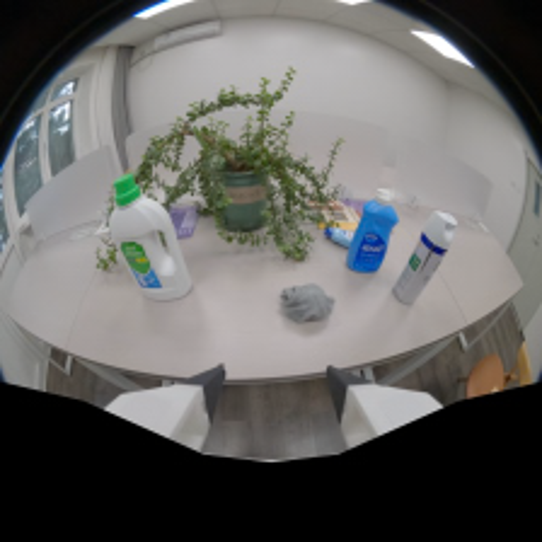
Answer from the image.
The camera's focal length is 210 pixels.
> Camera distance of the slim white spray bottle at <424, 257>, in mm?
313
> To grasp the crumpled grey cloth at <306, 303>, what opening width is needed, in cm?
8.7
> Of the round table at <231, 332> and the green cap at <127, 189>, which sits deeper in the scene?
round table
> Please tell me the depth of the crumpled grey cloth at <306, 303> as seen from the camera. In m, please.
0.341
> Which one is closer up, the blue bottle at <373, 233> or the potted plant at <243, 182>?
blue bottle
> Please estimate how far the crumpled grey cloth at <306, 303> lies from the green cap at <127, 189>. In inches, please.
13.1
